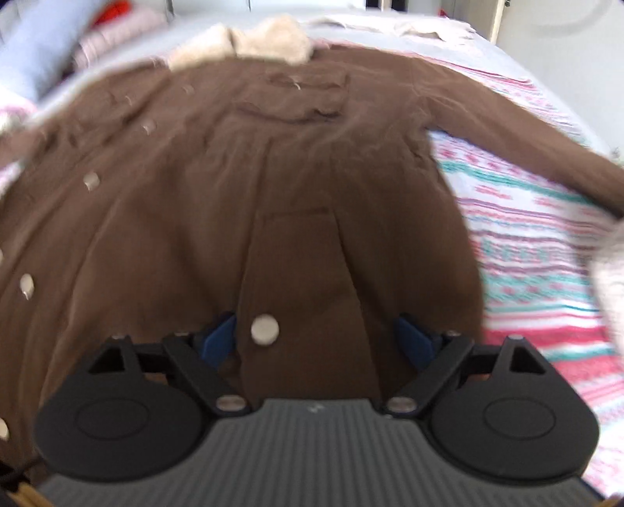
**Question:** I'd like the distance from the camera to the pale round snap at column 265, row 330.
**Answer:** Somewhere near 123mm.

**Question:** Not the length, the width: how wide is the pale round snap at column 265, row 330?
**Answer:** It measures about 13mm.

